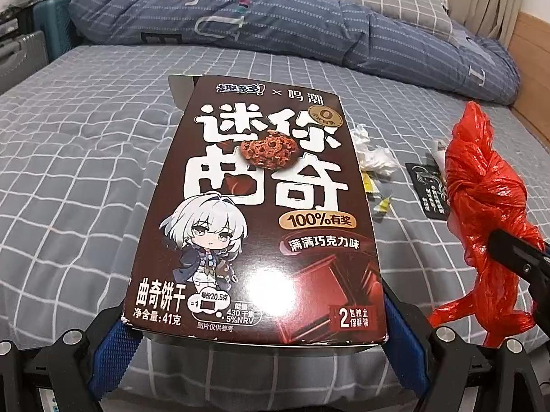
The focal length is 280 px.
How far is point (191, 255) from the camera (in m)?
0.091
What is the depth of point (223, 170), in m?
0.113
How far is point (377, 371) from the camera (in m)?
0.183
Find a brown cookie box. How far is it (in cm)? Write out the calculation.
Position in the image: (260, 208)
Edges: (151, 200), (373, 228)
Span in pixels = √((373 − 151)² + (228 − 200)²) = 224 px
Actual span ≈ 8.8 cm
Distance = focal length × actual span / span in pixels = 280 × 8.8 / 224 = 11.0 cm
